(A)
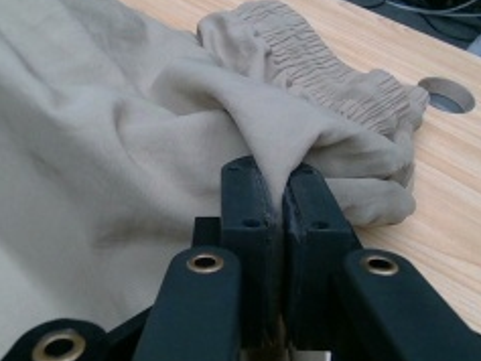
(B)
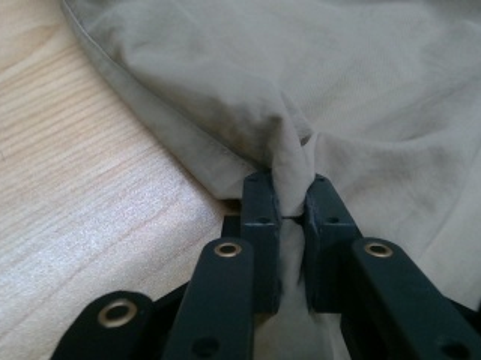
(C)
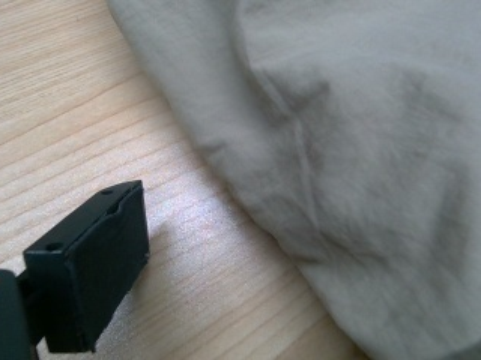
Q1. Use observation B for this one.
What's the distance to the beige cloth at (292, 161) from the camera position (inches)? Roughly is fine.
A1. 4 inches.

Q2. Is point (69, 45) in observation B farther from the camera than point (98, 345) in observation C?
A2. Yes.

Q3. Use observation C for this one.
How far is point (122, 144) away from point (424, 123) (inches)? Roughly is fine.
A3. 4 inches.

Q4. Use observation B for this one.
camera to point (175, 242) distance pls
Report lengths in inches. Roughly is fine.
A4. 4 inches.

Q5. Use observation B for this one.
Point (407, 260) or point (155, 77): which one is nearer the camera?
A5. Point (407, 260).

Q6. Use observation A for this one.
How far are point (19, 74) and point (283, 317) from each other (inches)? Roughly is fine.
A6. 4 inches.

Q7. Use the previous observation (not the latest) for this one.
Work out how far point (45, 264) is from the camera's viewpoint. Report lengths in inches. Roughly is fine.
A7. 4 inches.

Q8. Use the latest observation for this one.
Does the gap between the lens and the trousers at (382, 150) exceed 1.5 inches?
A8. Yes.

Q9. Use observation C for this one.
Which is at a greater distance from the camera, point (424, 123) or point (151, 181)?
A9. Point (151, 181).

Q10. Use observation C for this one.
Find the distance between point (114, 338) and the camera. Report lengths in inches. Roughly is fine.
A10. 4 inches.

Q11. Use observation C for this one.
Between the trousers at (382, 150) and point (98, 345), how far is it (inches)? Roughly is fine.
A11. 4 inches.

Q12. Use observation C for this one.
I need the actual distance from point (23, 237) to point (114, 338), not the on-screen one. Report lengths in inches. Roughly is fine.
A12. 2 inches.

